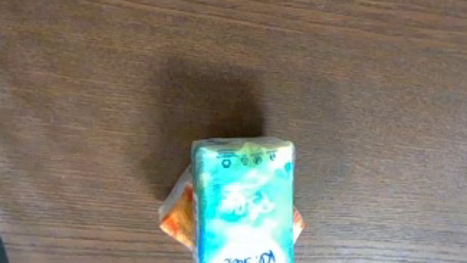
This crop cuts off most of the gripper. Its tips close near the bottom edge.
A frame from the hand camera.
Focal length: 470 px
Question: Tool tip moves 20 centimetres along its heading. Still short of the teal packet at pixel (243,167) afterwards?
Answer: No.

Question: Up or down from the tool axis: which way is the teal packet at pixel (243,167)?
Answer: Down.

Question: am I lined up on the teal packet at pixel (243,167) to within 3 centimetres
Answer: No.

